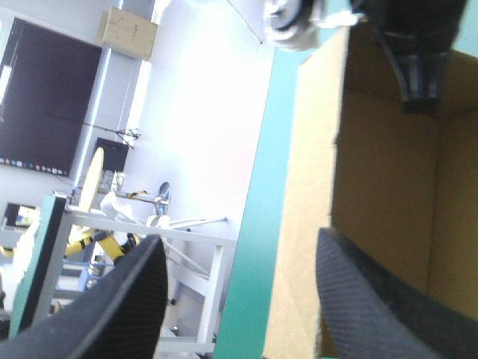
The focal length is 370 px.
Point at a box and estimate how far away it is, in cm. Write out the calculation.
Position in the image: (130, 34)
Edges: (120, 51), (134, 14)
Apparent size = √((134 - 120)² + (51 - 14)²) = 40 px
Physical size ≈ 59.5 cm
Depth = focal length · physical size / apparent size = 370 · 59.5 / 40 = 550.4 cm
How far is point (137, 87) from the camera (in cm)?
566.6
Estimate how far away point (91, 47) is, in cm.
542.6
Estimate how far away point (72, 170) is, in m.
5.21
